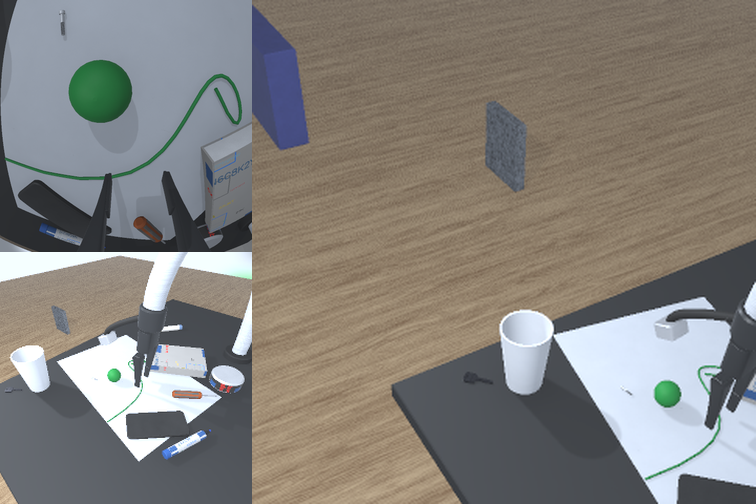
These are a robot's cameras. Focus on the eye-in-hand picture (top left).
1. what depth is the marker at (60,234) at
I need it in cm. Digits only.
19.8
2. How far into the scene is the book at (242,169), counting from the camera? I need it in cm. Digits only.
11.8
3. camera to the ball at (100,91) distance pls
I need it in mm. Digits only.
73
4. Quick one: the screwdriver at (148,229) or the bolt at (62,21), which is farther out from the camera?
screwdriver
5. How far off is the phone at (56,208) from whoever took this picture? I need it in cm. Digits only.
16.5
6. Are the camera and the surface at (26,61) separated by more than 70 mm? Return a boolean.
true
